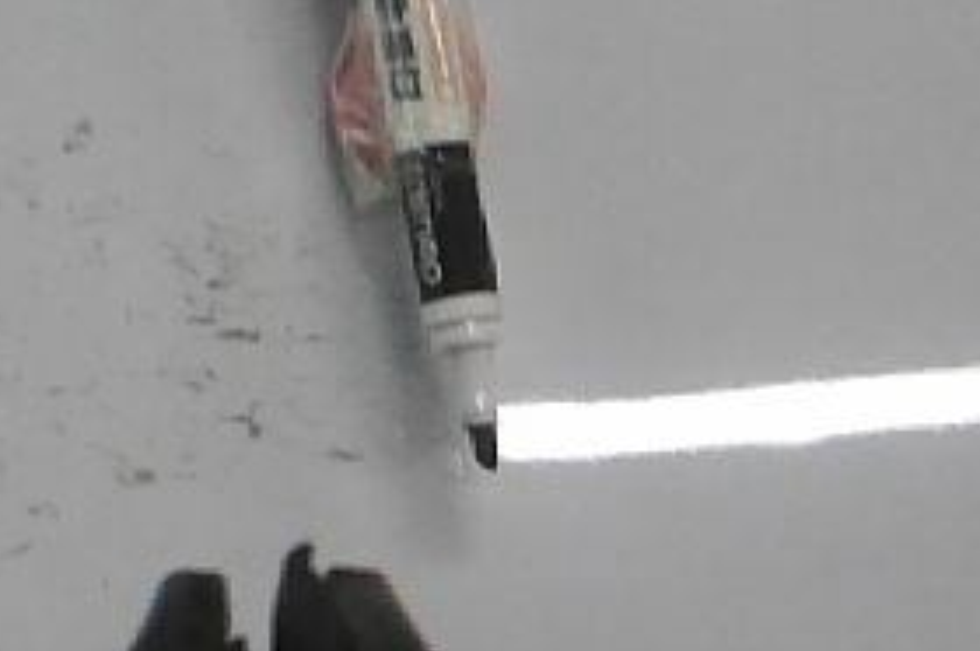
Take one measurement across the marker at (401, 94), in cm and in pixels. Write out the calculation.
True size ~ 2.8 cm
Endpoints: (334, 100), (480, 89)
Size in the image = sqrt((480 - 334)**2 + (100 - 89)**2) = 146 px
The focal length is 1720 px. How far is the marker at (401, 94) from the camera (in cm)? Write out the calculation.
Depth = focal length * true size / size in the image = 1720 * 2.8 / 146 = 33.0 cm
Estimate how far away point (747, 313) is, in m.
0.331
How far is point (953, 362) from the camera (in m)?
0.328
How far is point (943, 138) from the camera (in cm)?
33.3
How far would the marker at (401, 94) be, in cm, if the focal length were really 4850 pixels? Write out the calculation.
Depth = focal length * true size / size in the image = 4850 * 2.8 / 146 = 93.0 cm
